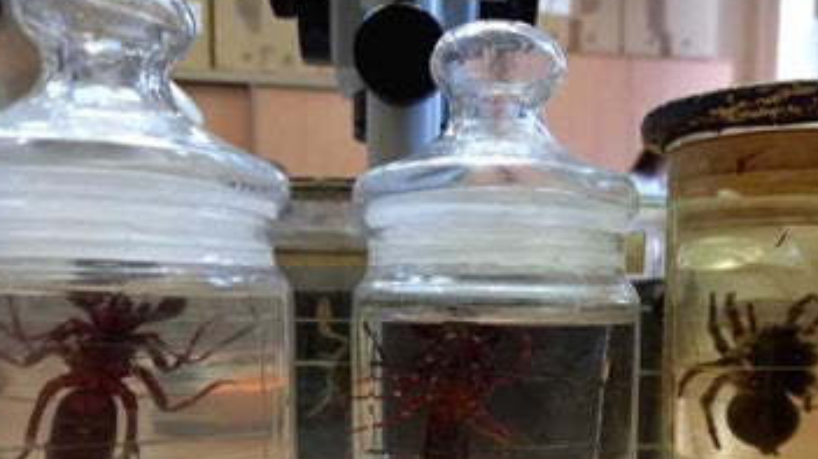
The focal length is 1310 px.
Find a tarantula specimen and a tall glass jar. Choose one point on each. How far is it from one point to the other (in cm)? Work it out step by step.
Tarantula specimen: pixel (760, 371), depth ≈ 37.9 cm
Tall glass jar: pixel (495, 348), depth ≈ 39.5 cm
Difference across the image ≈ 7.8 cm
Depth difference = 39.5 − 37.9 = 1.6 cm
Straight-line distance = √(difference across the image² + depth difference²) = √(7.8² + 1.6²) = 8.0 cm
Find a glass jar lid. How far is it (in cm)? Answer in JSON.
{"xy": [809, 110], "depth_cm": 35.1}
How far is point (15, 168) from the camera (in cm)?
31.7
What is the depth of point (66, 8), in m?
0.328
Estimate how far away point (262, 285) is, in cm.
36.0
